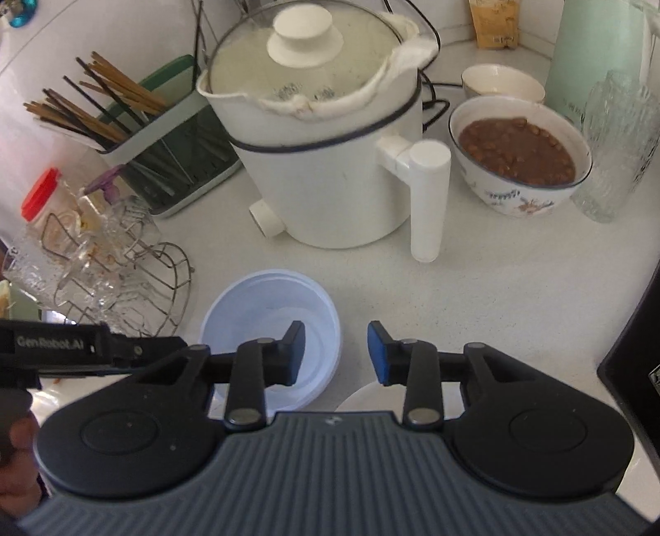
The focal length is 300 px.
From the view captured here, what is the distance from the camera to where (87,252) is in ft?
0.66

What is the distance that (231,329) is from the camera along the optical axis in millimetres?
251

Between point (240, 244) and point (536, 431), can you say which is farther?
point (240, 244)

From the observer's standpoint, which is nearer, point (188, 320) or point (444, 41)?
point (188, 320)

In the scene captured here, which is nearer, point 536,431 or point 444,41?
point 536,431

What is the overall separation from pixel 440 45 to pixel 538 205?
18.79 inches

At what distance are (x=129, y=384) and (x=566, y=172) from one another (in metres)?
0.35

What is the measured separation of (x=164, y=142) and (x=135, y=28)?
7.50 inches

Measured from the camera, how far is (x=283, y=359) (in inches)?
3.64

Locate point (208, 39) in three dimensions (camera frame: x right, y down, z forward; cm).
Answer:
(-17.7, -29.9, 32.4)

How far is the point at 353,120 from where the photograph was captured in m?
0.18

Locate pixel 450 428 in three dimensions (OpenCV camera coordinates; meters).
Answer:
(0.023, 0.036, 0.051)

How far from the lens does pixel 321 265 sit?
29.6 centimetres

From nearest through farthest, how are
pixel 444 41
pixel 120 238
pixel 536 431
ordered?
1. pixel 536 431
2. pixel 120 238
3. pixel 444 41

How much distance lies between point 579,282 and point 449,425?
0.889ft

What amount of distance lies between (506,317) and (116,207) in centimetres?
41.5

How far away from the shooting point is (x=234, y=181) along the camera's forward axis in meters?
0.40

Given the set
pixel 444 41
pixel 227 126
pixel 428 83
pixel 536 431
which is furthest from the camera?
pixel 444 41

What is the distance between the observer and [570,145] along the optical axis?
240mm

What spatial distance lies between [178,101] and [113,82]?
9.0 cm

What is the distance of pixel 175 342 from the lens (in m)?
0.17

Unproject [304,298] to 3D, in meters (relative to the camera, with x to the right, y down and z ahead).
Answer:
(-0.025, 0.039, 0.253)

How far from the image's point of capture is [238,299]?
252 millimetres
